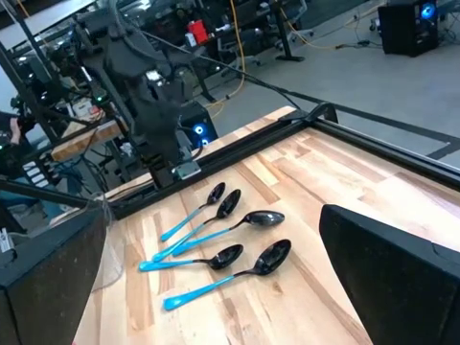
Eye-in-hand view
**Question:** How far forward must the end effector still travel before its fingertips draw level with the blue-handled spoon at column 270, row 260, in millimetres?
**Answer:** 266 mm

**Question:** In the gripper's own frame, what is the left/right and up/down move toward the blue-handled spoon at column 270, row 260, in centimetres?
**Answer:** 10.1 cm to the right, 20.8 cm down

